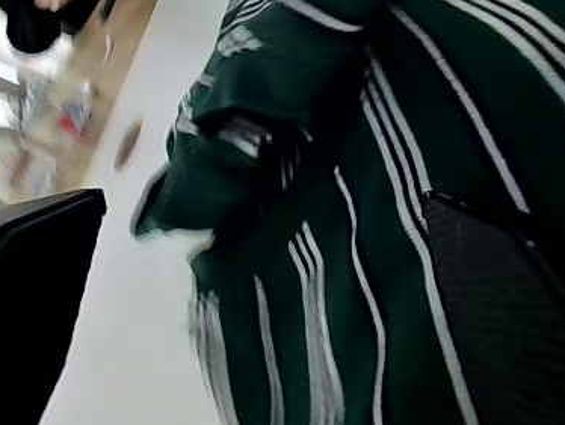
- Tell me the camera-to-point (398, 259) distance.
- 105 mm
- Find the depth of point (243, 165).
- 172 mm
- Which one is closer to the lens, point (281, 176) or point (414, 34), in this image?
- point (414, 34)
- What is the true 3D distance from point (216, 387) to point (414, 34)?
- 131 mm
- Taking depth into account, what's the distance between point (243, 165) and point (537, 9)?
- 104 mm
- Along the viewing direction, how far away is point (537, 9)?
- 107 mm
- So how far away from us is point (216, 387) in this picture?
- 160 mm
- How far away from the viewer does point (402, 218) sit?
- 107 mm
